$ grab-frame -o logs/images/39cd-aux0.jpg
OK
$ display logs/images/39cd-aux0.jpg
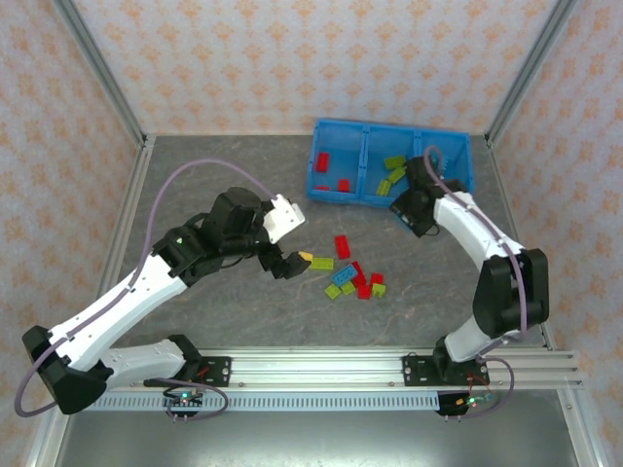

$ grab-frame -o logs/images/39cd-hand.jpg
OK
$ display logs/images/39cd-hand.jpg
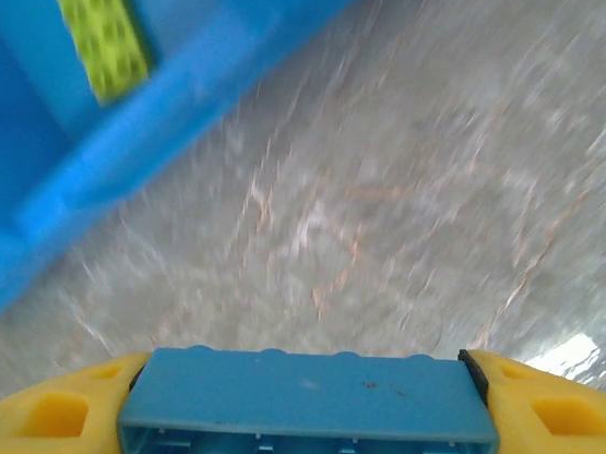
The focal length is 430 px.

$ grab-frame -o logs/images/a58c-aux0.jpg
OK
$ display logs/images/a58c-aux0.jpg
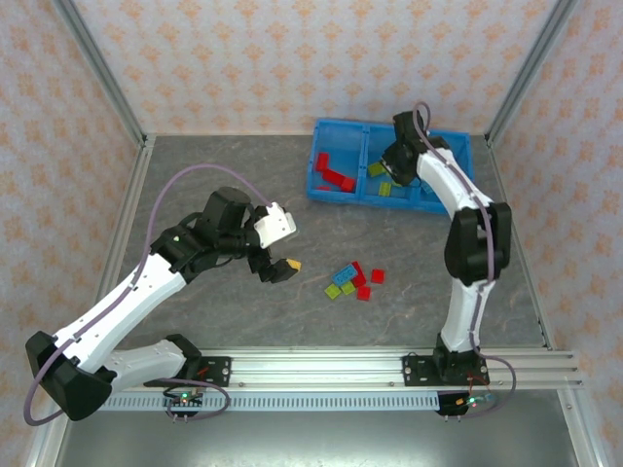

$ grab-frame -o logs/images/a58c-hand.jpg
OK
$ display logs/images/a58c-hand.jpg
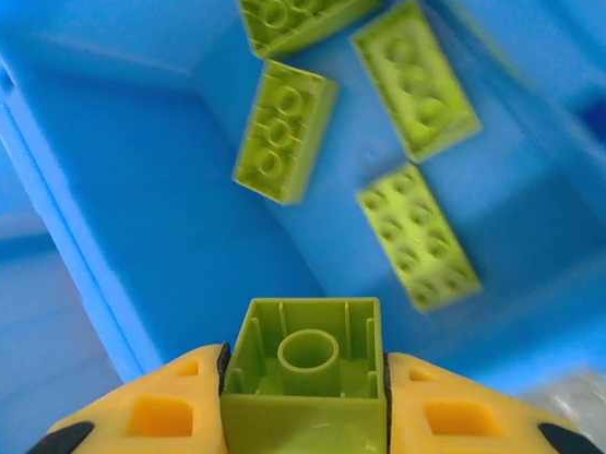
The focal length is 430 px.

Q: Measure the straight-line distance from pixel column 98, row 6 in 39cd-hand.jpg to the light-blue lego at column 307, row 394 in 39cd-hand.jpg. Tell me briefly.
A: 19.8 cm or so.
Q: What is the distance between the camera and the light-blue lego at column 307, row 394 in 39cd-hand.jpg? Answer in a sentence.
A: I'd estimate 7.3 cm.
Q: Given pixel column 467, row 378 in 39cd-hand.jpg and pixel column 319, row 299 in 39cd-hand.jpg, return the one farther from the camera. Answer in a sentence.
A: It would be pixel column 319, row 299 in 39cd-hand.jpg.
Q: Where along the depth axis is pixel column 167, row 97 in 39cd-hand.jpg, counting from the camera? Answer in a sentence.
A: The depth is 14.4 cm.
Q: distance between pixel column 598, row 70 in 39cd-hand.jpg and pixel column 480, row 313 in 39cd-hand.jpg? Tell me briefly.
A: Estimated: 10.4 cm.
